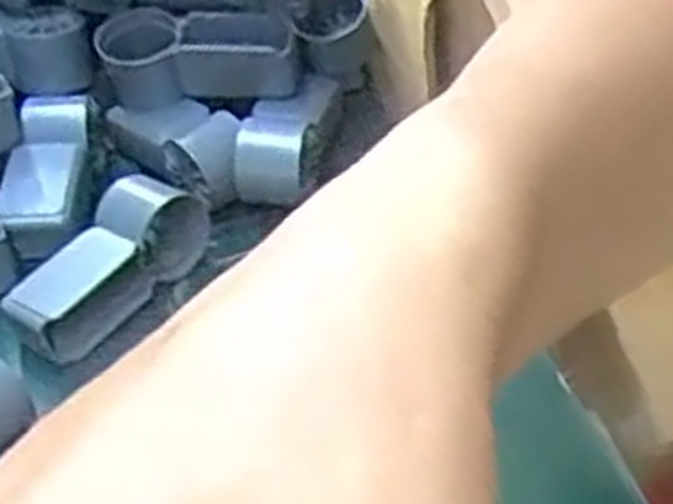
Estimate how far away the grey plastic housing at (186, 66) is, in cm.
56.4
